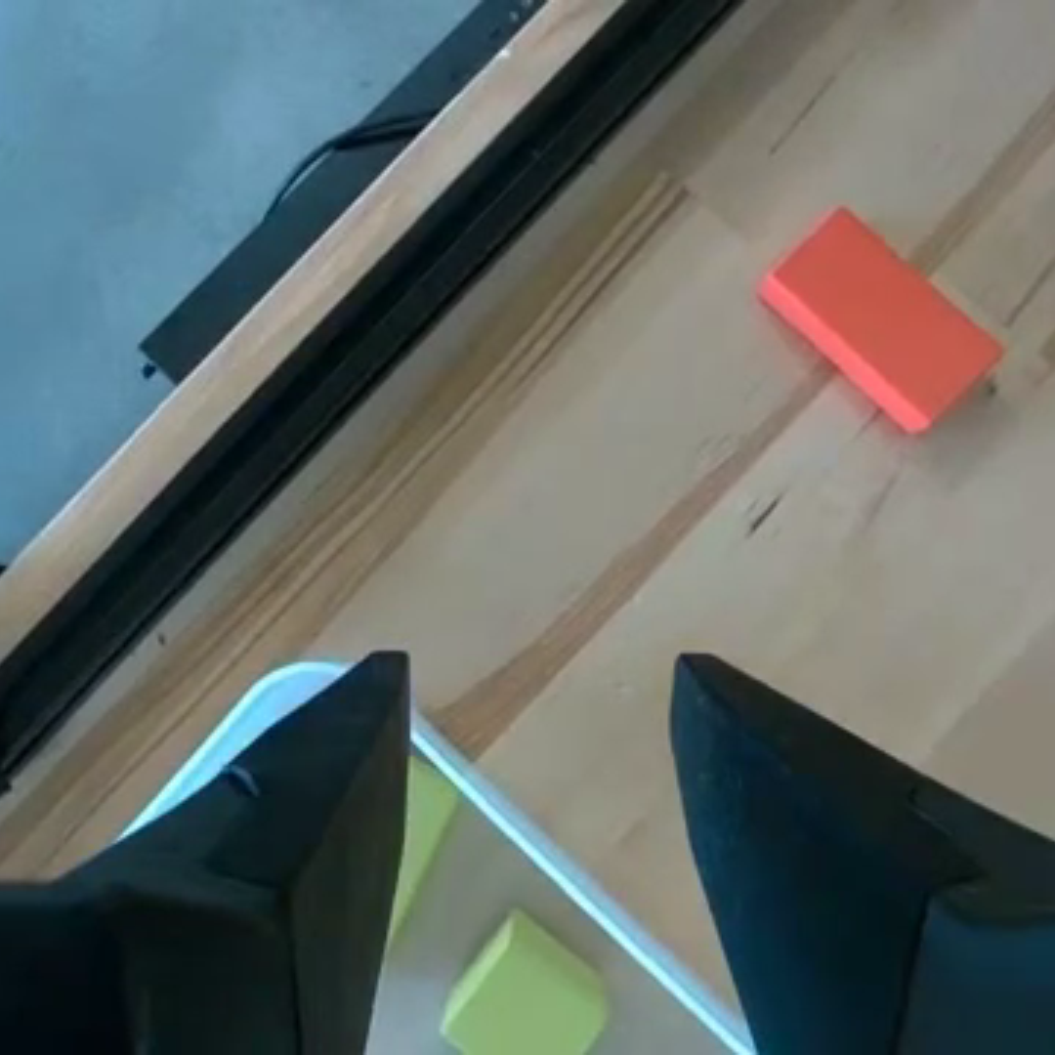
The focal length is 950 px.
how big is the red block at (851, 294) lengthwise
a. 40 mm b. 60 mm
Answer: b
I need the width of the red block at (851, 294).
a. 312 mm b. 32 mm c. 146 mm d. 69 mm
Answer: b
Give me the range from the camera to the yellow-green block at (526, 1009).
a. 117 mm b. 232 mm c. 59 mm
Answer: b
